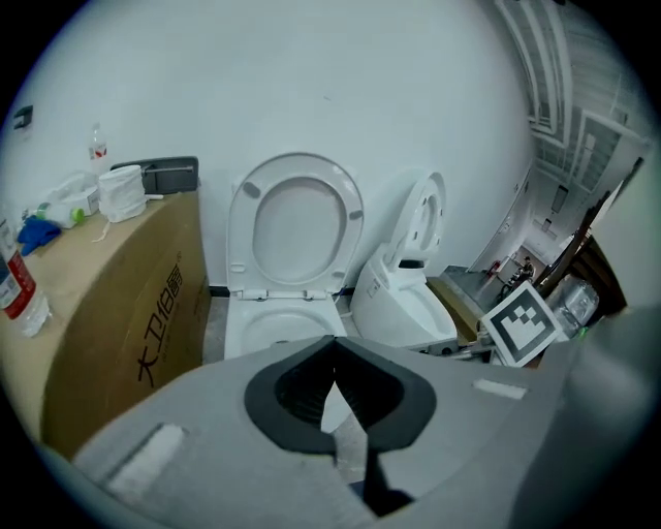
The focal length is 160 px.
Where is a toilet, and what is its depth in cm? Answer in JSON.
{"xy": [294, 226], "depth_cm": 38.4}
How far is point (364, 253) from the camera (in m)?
0.963
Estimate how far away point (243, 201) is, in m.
0.294
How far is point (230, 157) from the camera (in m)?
0.422
